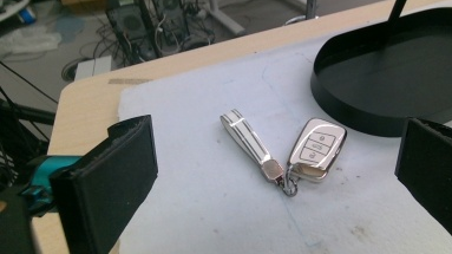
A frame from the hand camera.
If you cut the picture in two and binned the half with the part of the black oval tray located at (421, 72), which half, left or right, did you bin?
Right
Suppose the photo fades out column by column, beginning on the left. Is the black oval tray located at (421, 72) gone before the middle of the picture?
No
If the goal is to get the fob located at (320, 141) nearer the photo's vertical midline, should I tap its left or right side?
Right
